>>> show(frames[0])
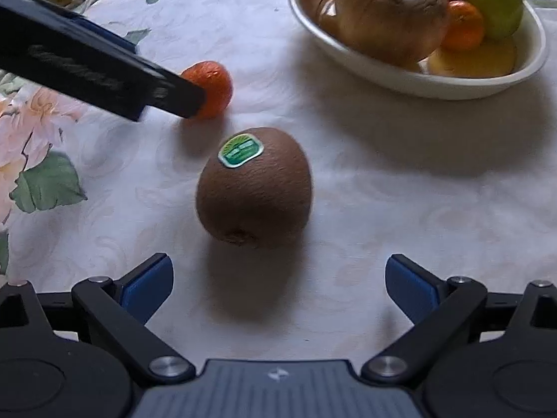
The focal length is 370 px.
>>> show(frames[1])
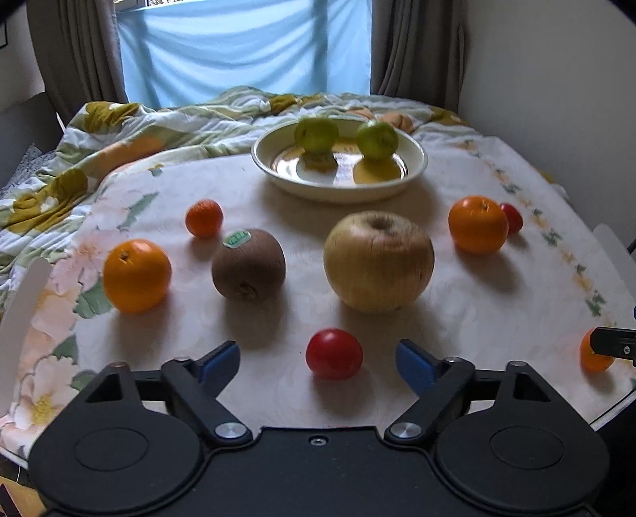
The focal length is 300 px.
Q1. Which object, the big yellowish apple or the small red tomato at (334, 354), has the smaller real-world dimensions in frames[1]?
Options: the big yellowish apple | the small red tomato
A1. the small red tomato

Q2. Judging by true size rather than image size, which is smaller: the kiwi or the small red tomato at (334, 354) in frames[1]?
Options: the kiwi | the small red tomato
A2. the small red tomato

